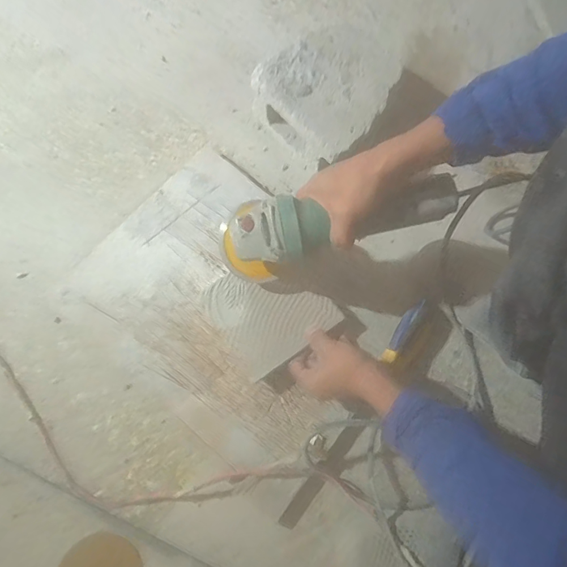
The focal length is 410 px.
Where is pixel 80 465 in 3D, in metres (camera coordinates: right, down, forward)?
(-0.263, 0.236, 0.536)

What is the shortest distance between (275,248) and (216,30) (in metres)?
0.534

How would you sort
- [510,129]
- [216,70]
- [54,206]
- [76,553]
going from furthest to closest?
[216,70]
[54,206]
[76,553]
[510,129]

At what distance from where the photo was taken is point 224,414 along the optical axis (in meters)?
0.540

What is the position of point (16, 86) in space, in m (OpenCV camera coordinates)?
(-0.454, -0.334, 0.699)

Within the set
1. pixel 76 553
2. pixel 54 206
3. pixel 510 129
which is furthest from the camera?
pixel 54 206

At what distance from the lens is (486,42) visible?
778 millimetres

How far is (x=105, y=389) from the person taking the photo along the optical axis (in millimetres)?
566

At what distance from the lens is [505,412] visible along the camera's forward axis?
1.860 ft

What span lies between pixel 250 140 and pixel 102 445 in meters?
0.505

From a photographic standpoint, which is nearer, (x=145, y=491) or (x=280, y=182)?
(x=145, y=491)

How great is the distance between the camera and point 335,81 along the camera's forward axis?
61.2 centimetres

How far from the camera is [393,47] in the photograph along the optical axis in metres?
0.771

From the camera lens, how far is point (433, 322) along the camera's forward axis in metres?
0.626

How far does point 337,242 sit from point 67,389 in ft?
1.363

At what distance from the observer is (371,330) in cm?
58.2

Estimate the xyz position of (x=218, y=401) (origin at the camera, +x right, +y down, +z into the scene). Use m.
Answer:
(-0.085, 0.155, 0.545)

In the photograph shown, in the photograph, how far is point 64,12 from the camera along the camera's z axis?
746mm

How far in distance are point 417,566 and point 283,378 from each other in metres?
0.256

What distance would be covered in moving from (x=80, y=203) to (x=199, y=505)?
47.1cm

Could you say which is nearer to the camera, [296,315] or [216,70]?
[296,315]

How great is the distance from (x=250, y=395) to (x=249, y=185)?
31.1 centimetres

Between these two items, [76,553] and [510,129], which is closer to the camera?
[510,129]
